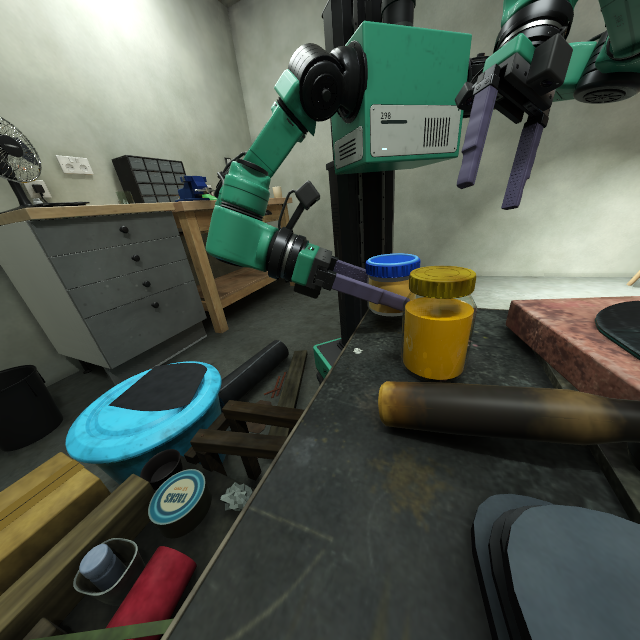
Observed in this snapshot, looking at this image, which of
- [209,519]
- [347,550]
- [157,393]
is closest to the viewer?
[347,550]

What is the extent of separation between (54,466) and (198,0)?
10.877 ft

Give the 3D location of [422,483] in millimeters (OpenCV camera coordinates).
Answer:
(65, 104, 156)

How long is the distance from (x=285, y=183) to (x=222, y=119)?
0.78 m

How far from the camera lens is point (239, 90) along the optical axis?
97.48 inches

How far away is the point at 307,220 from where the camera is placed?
9.232ft

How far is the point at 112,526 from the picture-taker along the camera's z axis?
421 mm

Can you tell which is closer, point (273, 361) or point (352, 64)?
point (352, 64)

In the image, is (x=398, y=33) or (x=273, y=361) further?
(x=273, y=361)

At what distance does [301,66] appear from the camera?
0.42m

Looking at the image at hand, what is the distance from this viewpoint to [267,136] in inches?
18.87

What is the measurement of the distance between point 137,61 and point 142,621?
2.72 m

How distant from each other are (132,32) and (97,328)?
2.01 metres

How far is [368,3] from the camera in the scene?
0.55 meters

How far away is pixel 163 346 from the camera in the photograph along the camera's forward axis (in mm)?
1488

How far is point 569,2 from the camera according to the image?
25.7 centimetres

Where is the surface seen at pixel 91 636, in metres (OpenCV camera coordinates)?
(-0.291, 0.403, 0.312)

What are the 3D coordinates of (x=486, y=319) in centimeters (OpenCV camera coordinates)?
(23.1, -0.1, 34.0)

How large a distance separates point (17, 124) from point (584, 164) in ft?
11.43

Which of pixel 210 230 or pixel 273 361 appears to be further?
pixel 273 361

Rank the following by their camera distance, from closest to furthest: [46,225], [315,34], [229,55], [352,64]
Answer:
[352,64], [46,225], [315,34], [229,55]

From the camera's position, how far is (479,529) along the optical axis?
0.12m

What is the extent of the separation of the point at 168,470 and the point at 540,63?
2.993 feet
